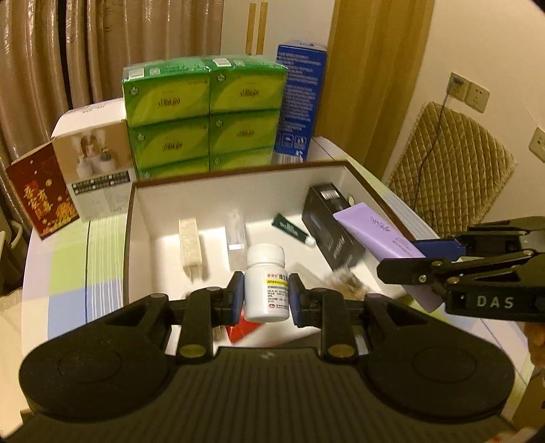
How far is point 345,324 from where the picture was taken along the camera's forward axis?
0.074 meters

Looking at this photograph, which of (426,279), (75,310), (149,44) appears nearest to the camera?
(426,279)

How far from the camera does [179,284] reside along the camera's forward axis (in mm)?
340

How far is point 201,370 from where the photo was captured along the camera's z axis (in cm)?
5.2

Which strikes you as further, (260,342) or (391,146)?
(391,146)

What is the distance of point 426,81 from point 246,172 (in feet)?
2.911

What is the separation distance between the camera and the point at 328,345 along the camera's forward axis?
6.3 cm

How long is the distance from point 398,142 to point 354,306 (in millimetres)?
1086

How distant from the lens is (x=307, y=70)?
0.401 m

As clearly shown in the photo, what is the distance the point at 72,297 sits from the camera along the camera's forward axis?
28.7 centimetres

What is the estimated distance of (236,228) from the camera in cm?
35.9

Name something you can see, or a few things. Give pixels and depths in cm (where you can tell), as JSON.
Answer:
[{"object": "tall blue milk carton", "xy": [300, 102], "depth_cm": 44.8}, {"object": "white cap", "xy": [265, 255], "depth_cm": 15.1}, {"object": "clear oblong block", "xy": [236, 239]}, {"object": "black rectangular carton", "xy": [332, 228], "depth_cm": 36.8}]

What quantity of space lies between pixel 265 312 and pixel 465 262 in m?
0.120

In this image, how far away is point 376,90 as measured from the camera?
72.0 centimetres

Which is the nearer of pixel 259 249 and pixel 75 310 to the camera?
pixel 259 249

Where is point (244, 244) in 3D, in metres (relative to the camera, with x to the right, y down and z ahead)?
(-0.031, 0.038, 0.339)

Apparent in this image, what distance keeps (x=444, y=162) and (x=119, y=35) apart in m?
1.503

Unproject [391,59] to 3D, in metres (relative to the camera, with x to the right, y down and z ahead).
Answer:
(0.417, -0.524, 0.653)
